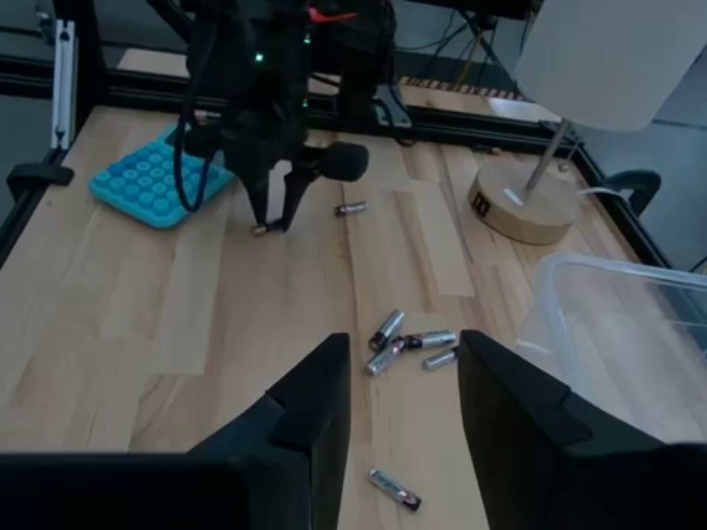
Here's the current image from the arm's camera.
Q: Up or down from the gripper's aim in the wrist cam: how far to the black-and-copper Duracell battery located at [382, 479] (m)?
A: 0.22 down
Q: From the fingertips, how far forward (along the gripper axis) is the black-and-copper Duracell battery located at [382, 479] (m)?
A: 0.19
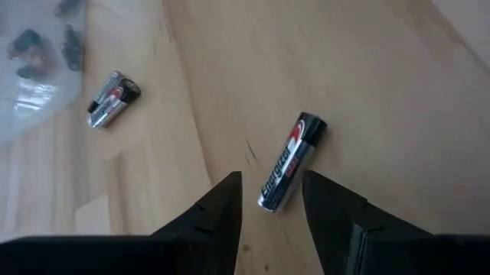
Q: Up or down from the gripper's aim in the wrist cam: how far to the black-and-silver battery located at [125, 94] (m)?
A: 0.02 up
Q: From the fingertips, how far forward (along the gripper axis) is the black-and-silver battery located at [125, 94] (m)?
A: 0.09
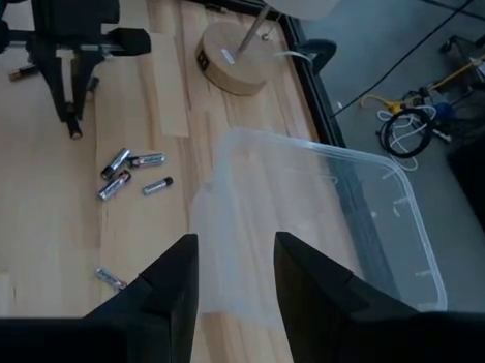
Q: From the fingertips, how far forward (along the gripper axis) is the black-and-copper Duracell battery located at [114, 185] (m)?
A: 0.30
